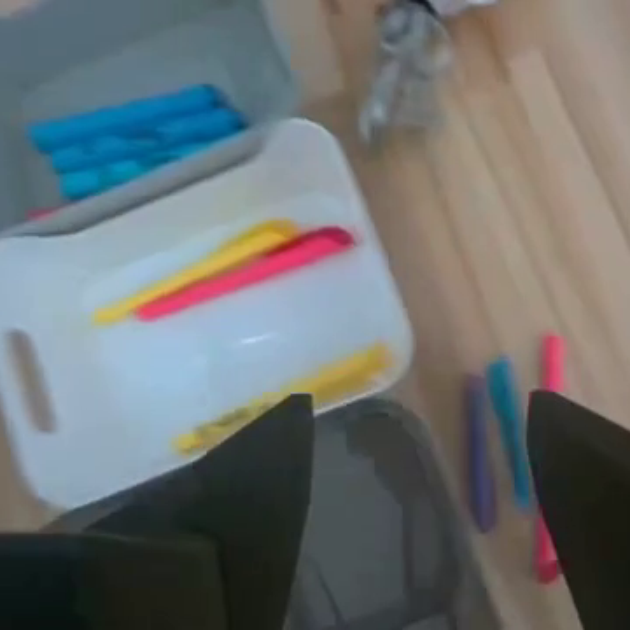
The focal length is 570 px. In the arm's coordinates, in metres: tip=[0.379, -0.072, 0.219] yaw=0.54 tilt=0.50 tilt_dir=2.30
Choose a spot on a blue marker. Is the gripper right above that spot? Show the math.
Blue marker: pixel (501, 373)
Spot straight below the gripper: (428, 401)
Offset right in the image ≈ 0.043 m
Offset up in the image ≈ 0.016 m
Image right, in the arm's axes = (cos(yaw), sin(yaw)) = (cos(0.54), sin(0.54)) = (0.858, 0.514)
Image up, in the arm's axes = (-sin(yaw), cos(yaw)) = (-0.514, 0.858)
Move = offset right × image right + offset up × image up = 0.043 × (0.858, 0.514) + 0.016 × (-0.514, 0.858) = (0.029, 0.036) m
New position = tip + move = (0.379, -0.072) + (0.029, 0.036) = (0.408, -0.036) m
Length of the move = √(0.029² + 0.036²) = 0.046 m
Lined up (within 0.02 m)? 0.046 ≥ 0.02, so no
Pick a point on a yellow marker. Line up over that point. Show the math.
Yellow marker: pixel (272, 233)
Spot straight below the gripper: (428, 401)
Offset right in the image ≈ -0.092 m
Offset up in the image ≈ 0.098 m
Image right, in the arm's axes = (cos(yaw), sin(yaw)) = (cos(0.54), sin(0.54)) = (0.858, 0.514)
Image up, in the arm's axes = (-sin(yaw), cos(yaw)) = (-0.514, 0.858)
Move = offset right × image right + offset up × image up = -0.092 × (0.858, 0.514) + 0.098 × (-0.514, 0.858) = (-0.129, 0.037) m
New position = tip + move = (0.379, -0.072) + (-0.129, 0.037) = (0.250, -0.035) m
Length of the move = √((-0.129)² + 0.037²) = 0.134 m
Lined up to begin with (within 0.02 m)? 0.134 ≥ 0.02, so no
